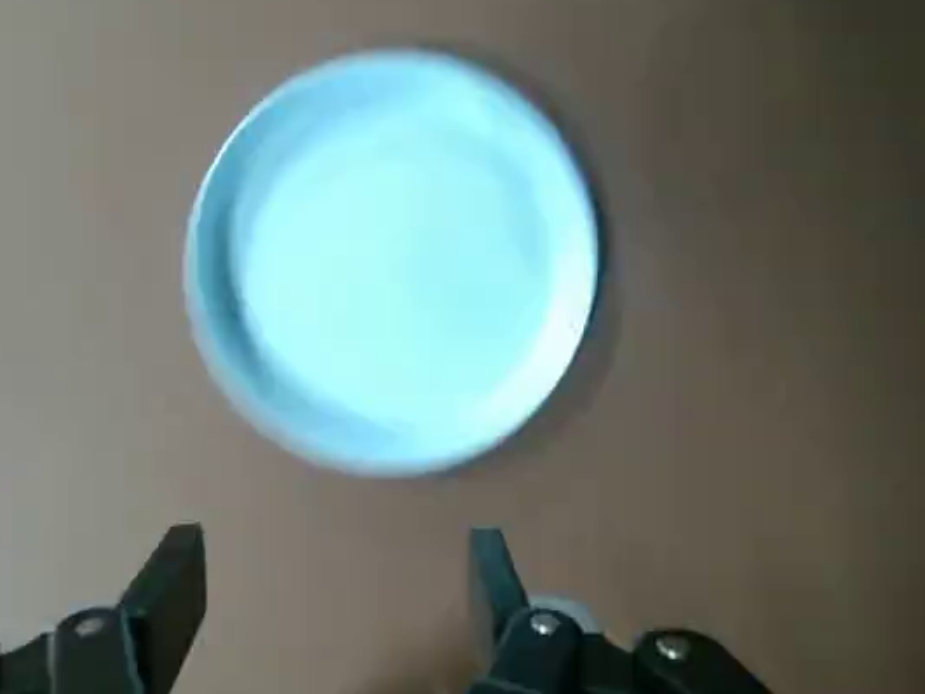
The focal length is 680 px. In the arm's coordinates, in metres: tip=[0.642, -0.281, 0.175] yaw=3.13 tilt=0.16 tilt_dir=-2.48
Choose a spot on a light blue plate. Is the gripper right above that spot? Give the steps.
Light blue plate: at (392, 258)
Going straight down, the gripper lands at: (316, 427)
Offset right in the image ~ 0.037 m
Offset up in the image ~ 0.078 m
Image right, in the arm's axes = (cos(yaw), sin(yaw)) = (cos(3.13), sin(3.13)) = (-1.000, 0.012)
Image up, in the arm's axes = (-sin(yaw), cos(yaw)) = (-0.012, -1.000)
Move = offset right * image right + offset up * image up = 0.037 * (-1.000, 0.012) + 0.078 * (-0.012, -1.000) = (-0.038, -0.078) m
Target = tip + move = (0.642, -0.281) + (-0.038, -0.078) = (0.604, -0.359) m
Distance to move = sqrt((-0.038)**2 + (-0.078)**2) = 0.087 m
Lined up (within 0.02 m)? 0.087 >= 0.02, so no
